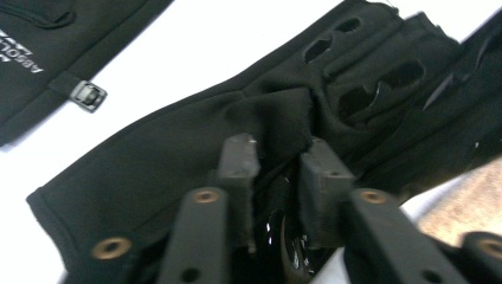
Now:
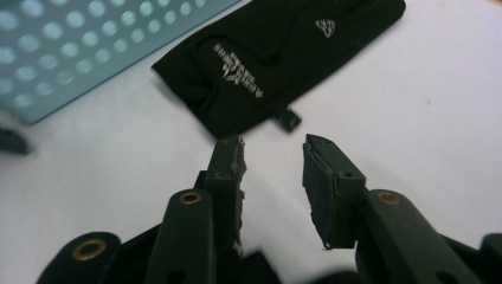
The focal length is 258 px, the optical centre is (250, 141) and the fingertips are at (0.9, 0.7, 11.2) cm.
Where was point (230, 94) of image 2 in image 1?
[2, 77]
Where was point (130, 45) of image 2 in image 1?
out of view
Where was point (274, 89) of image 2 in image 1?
[61, 60]
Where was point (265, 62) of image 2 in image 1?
[46, 25]
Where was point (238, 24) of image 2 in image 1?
out of view
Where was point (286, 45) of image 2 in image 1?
out of view
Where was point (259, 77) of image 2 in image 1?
[38, 49]
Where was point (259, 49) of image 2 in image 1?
[36, 10]
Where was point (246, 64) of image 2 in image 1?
[15, 35]
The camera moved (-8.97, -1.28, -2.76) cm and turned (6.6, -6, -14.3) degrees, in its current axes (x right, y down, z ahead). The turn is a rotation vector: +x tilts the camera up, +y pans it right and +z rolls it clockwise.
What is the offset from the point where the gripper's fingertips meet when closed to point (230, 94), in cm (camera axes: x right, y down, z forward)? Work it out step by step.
In image 1: (2, 77)
Lens distortion: small
Without the rotation = (2, 77) rotated by (-6.6, 6, 14.3) degrees = (72, 62)
Shift in x = 72 - 230 = -158 px
Pixels from centre = 72 - 250 = -178 px
Depth = (focal length * move right - pixels from centre * move ahead) / shift = (258 * (-8.97) - (-178) * (-2.76)) / (-158) = (-2314.26 - 491.28) / (-158) = -2805.54 / (-158) = 17.8 cm
Right of the camera = (x - centre x) * depth / focal length = (230 - 250) * 17.8 / 258 = -1.4 cm
Down from the camera = (y - centre y) * depth / focal length = (94 - 141) * 17.8 / 258 = -3.2 cm
Offset = (right, down, depth) - fingertips = (-1.4, -3.2, 17.8) - (0.9, 0.7, 11.2) = (-2.3, -3.9, 6.6) cm
Between the fingers? no
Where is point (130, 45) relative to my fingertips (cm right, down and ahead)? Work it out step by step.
In image 1: out of view, so can't triangulate
Estimated depth ~ 20.0 cm
Right of the camera = (x - centre x) * depth / focal length = (130 - 250) * 20.0 / 258 = -9.3 cm
Down from the camera = (y - centre y) * depth / focal length = (45 - 141) * 20.0 / 258 = -7.4 cm
Offset = (right, down, depth) - fingertips = (-9.3, -7.4, 20.0) - (0.9, 0.7, 11.2) = (-10.2, -8.1, 8.8) cm
Between the fingers? no
